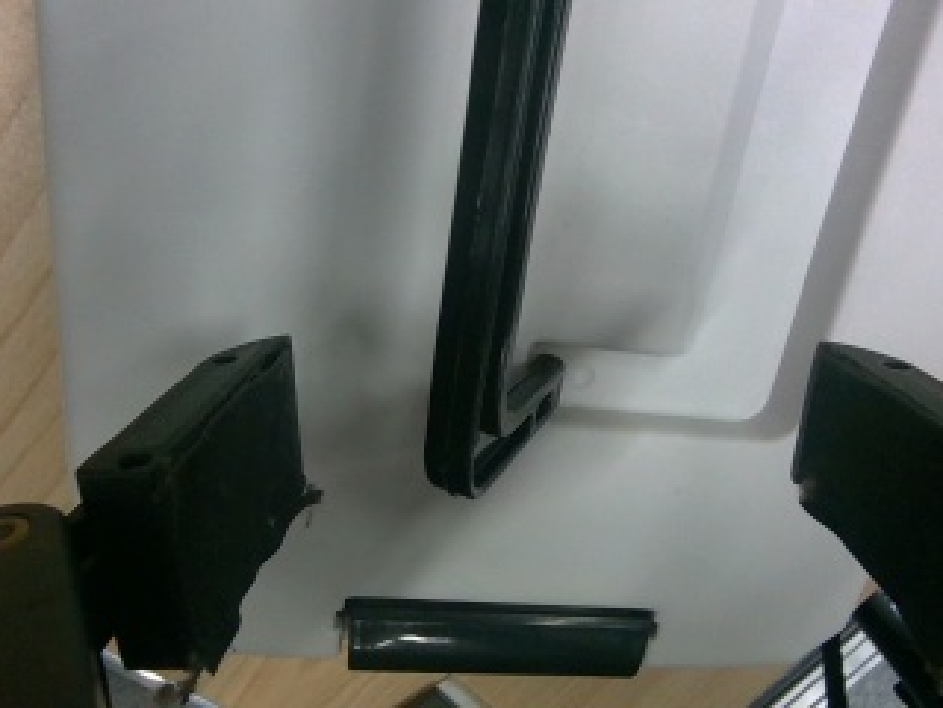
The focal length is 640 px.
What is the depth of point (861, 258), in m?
0.127
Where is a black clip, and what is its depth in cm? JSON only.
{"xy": [499, 638], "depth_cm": 14.3}
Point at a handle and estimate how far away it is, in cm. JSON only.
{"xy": [493, 266], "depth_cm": 7.6}
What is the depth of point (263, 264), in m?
0.115
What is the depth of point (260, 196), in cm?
11.1
